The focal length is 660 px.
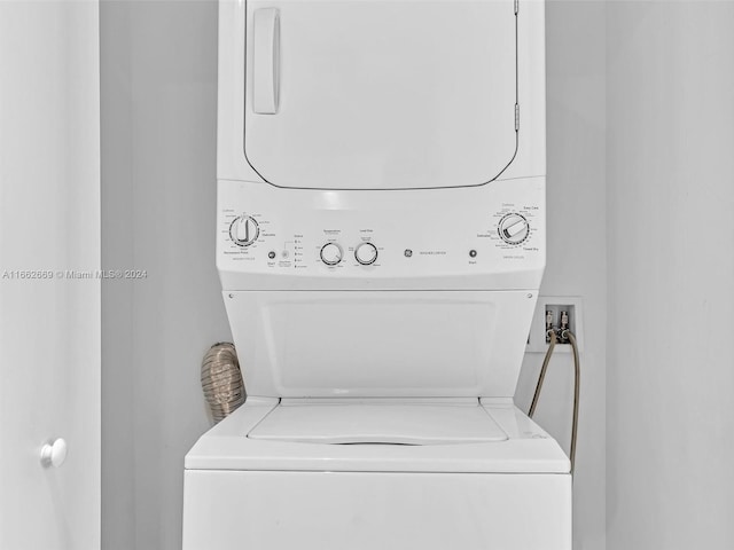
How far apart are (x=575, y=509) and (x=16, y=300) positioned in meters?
1.27

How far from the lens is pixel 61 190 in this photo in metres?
0.96

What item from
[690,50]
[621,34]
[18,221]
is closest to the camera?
[18,221]

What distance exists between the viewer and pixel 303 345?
1.29 meters

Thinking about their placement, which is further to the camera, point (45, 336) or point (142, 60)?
point (142, 60)

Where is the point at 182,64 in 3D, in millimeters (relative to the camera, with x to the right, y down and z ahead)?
(-442, -506, 1586)

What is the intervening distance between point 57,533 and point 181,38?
44.7 inches

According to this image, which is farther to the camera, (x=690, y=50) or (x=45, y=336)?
(x=690, y=50)

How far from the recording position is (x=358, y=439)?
1021mm

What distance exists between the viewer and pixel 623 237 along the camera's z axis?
1.44m

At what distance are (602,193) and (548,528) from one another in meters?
0.89

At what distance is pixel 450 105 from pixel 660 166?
1.34 ft

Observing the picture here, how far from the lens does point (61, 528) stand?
0.97 meters

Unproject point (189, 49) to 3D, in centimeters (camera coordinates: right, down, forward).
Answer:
(-43, -54, 158)

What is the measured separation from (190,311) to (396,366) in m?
0.56

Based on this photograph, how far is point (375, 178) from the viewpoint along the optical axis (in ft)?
4.01

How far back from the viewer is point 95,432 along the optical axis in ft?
3.54

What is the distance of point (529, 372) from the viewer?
1544 mm

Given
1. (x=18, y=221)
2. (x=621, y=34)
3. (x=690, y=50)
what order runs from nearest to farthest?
(x=18, y=221), (x=690, y=50), (x=621, y=34)

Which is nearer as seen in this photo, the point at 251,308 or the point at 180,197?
the point at 251,308

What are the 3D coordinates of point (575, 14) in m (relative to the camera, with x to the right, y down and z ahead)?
(0.49, -0.61, 1.55)

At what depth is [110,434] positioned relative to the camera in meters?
1.56

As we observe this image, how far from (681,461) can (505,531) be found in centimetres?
41
